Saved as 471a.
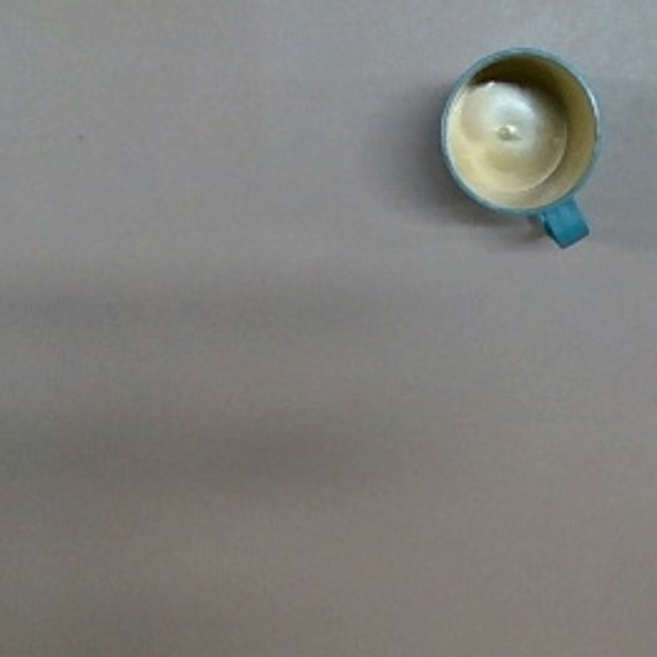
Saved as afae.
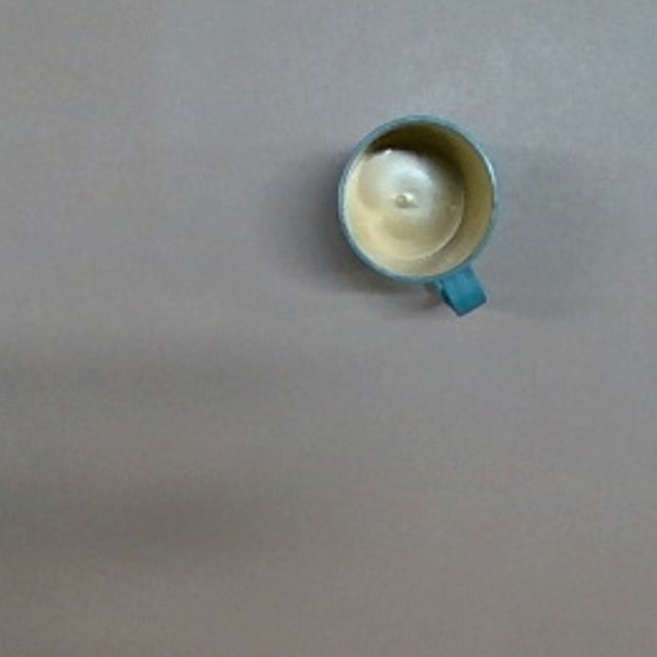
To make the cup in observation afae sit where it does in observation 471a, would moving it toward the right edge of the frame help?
Yes
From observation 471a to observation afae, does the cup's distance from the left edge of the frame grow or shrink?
Shrink
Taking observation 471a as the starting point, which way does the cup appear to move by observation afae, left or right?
Left
